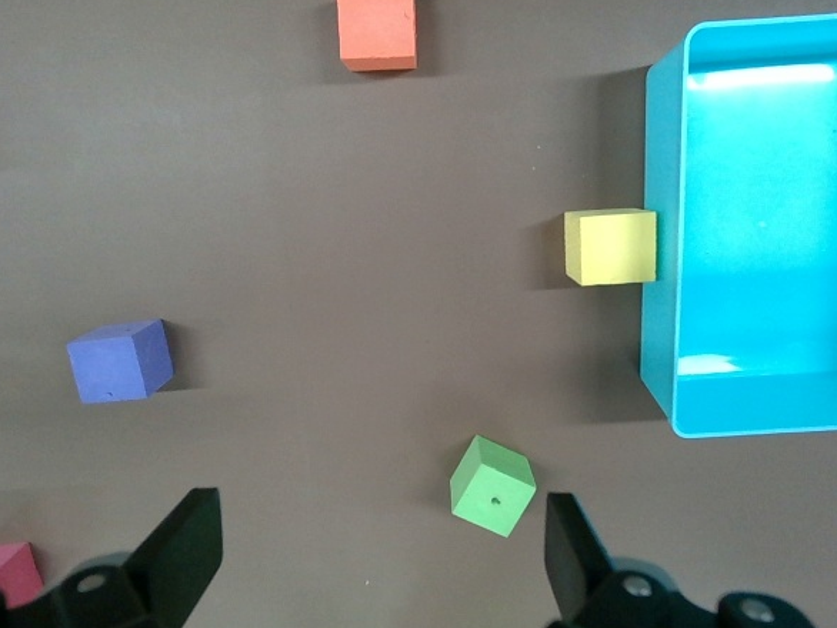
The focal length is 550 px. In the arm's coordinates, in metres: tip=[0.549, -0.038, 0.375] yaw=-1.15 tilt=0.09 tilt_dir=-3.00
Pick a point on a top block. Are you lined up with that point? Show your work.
Top block: pixel (374, 2)
Spot straight below the gripper: (419, 286)
Error right in the picture ≈ -0.029 m
Error up in the picture ≈ 0.236 m
Picture right, in the arm's axes = (cos(yaw), sin(yaw)) = (cos(-1.15), sin(-1.15)) = (0.408, -0.913)
Picture up, in the arm's axes = (-sin(yaw), cos(yaw)) = (0.913, 0.408)
Move = error right · picture right + error up · picture up = -0.029 · (0.408, -0.913) + 0.236 · (0.913, 0.408) = (0.204, 0.123) m
Target = tip + move = (0.549, -0.038) + (0.204, 0.123) = (0.753, 0.085) m
Distance to move = √(0.204² + 0.123²) = 0.238 m
Lined up (within 0.02 m)? 0.238 ≥ 0.02, so no
